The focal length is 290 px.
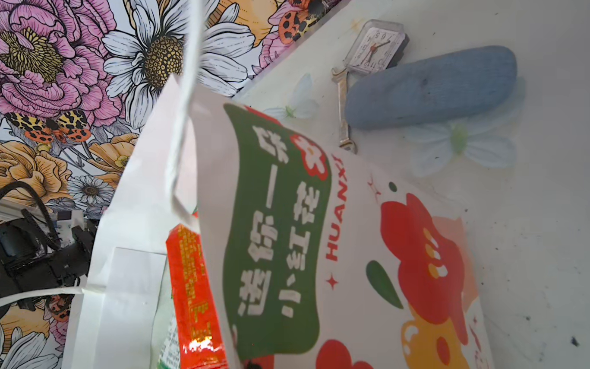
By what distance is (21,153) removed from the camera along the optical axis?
1.918ft

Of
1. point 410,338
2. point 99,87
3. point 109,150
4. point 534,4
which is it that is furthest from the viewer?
point 109,150

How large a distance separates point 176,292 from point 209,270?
8.4cm

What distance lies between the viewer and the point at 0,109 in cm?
50.2

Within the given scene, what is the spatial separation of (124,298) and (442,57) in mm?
370

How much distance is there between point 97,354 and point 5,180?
2.502ft

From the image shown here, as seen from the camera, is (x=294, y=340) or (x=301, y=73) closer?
(x=294, y=340)

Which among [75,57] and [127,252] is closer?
[127,252]

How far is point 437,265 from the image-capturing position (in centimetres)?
18.7

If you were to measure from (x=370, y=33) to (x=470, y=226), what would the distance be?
25.2cm

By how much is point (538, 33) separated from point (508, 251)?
203mm

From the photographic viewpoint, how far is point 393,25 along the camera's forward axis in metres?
0.39

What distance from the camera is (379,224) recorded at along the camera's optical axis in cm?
15.6

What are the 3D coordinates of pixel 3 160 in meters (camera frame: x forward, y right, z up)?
(0.585, -0.689, 0.058)

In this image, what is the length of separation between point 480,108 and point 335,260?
10.50 inches

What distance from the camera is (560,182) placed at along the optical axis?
28.3 centimetres

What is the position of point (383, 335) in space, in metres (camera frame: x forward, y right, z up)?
(0.127, 0.037, -0.061)

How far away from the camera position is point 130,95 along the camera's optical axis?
558mm

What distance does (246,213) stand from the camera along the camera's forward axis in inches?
3.81

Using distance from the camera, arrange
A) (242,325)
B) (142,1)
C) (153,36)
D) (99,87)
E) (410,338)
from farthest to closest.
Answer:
(99,87) → (153,36) → (142,1) → (410,338) → (242,325)

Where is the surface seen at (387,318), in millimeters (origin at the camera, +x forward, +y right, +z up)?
(133, 40, -56)

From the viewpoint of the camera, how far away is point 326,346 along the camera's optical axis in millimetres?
104

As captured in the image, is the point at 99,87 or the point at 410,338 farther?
the point at 99,87
